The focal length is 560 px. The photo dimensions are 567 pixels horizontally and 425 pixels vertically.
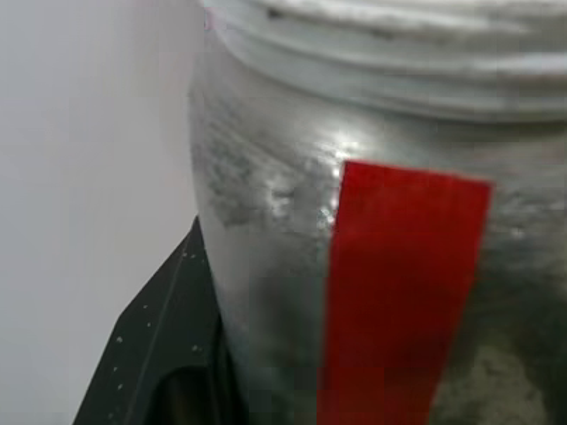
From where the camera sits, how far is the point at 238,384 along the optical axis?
67mm

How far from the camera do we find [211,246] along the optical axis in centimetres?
6.1

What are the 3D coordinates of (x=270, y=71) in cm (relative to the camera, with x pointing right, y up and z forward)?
(-0.1, 1.4, 5.6)

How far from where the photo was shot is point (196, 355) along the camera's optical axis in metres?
0.063

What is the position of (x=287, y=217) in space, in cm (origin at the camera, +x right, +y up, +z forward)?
(0.1, 0.0, 5.5)

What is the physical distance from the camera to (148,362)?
0.063 meters

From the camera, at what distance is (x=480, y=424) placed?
0.058 meters

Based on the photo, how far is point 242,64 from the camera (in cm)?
5.8

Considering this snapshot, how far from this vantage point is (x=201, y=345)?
6.3 centimetres

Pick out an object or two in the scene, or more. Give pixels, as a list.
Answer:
- lidless jar (438, 208)

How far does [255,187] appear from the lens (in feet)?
0.185
